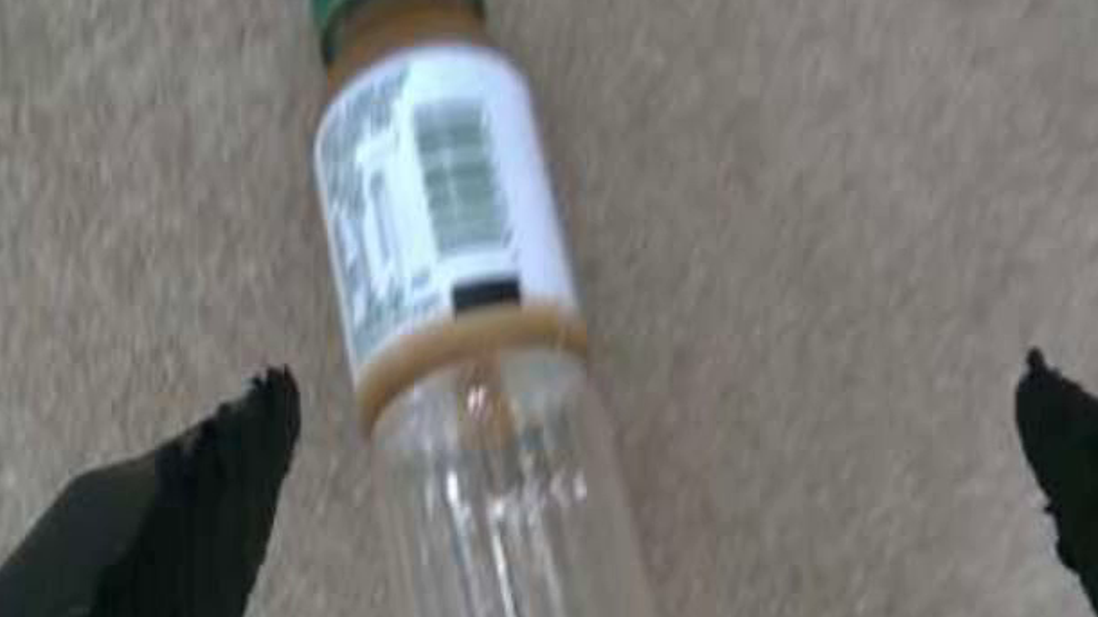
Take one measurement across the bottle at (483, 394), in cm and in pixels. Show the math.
Actual span ≈ 4.6 cm
Opposite edges: (361, 417), (591, 375)
Apparent span = √((591 − 361)² + (417 − 375)²) = 234 px
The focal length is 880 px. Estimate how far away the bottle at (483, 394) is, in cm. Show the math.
Depth = focal length × actual span ÷ apparent span = 880 × 4.6 ÷ 234 = 17.3 cm
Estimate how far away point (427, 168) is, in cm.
17.3
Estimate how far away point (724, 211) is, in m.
0.23
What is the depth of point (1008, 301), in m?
0.23
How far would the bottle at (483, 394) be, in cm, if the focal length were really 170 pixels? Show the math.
Depth = focal length × actual span ÷ apparent span = 170 × 4.6 ÷ 234 = 3.3 cm
